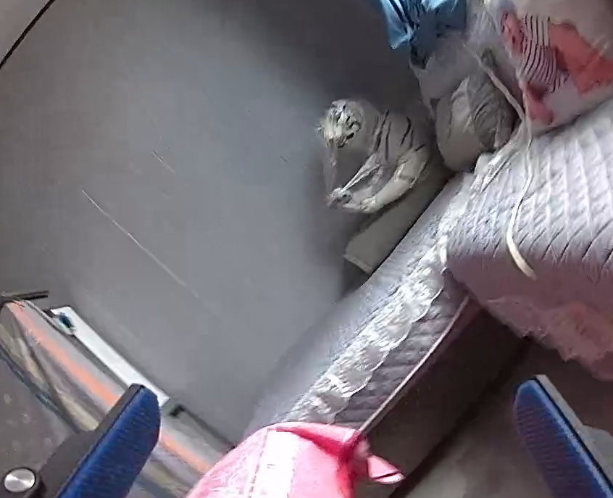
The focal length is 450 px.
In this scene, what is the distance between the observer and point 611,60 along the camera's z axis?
610mm

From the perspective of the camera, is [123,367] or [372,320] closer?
[372,320]

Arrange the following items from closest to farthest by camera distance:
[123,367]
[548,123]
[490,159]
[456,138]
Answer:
[548,123] < [490,159] < [456,138] < [123,367]

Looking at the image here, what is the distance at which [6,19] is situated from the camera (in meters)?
2.08

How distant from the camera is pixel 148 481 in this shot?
63.07 inches

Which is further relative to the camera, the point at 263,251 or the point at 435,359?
the point at 263,251

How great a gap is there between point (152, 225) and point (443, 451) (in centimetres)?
170.3

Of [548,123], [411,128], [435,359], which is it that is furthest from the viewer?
[411,128]

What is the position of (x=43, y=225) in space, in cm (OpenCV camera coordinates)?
(-147.4, -14.2, 218.4)

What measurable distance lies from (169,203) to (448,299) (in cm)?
154.9

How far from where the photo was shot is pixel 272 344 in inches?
84.27

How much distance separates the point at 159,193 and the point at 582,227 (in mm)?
2040

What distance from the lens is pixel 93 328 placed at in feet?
7.09

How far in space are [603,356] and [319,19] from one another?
2.14m

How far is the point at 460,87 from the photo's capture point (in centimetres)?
138.5

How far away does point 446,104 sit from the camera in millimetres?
1538

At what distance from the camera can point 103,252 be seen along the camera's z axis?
2.17 metres

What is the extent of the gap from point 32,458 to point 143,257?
45.72 inches

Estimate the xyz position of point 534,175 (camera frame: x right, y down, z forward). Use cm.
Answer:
(43.0, -14.2, 76.0)

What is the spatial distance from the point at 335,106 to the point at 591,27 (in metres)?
1.30

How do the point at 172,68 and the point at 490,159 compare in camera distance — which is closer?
the point at 490,159

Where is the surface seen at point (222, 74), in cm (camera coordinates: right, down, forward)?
(-44.6, -90.4, 216.3)

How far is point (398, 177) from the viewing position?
1.84 meters
